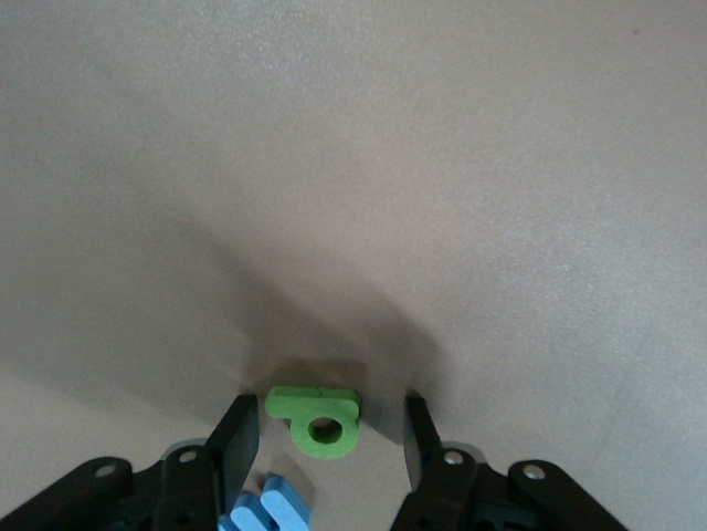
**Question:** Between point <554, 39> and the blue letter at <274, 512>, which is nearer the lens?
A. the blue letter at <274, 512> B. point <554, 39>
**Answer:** B.

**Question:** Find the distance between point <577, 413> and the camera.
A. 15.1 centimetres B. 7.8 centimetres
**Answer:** A.

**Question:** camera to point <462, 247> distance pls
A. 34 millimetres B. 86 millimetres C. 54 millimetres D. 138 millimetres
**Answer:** D.

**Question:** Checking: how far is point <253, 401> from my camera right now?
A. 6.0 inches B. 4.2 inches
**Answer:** A.

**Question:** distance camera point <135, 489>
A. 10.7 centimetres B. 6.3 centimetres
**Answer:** A.

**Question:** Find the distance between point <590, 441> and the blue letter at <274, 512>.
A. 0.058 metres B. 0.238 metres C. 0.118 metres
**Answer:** C.

